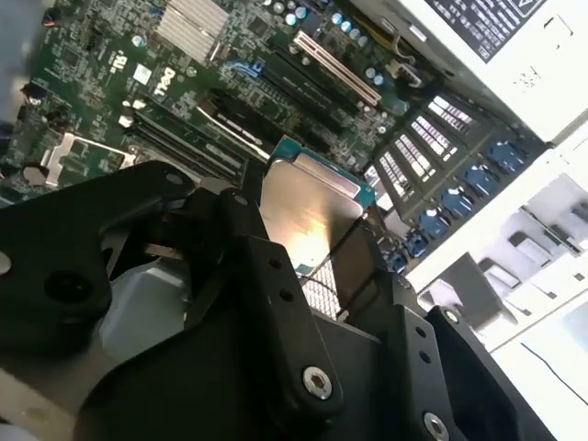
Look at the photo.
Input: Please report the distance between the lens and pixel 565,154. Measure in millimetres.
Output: 191 mm.
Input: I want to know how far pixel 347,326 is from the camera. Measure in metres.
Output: 0.092 m.
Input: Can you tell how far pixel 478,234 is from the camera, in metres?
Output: 0.215 m.
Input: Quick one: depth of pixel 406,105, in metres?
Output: 0.324 m.
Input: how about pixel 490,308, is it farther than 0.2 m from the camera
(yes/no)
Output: Yes.
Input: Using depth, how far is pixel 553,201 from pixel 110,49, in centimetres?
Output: 46.6 cm.
